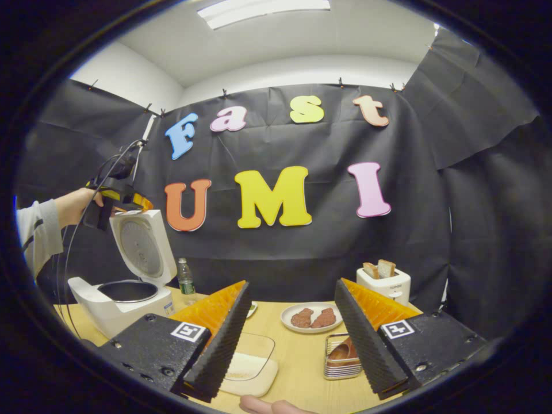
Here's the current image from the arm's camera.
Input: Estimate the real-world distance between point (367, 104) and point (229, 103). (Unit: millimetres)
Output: 905 mm
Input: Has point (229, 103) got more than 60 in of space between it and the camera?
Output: nope
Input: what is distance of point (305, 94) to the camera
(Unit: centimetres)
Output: 98 cm
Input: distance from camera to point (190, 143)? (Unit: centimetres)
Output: 103 cm
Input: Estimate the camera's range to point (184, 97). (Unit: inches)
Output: 67 in
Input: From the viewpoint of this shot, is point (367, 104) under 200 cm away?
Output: yep
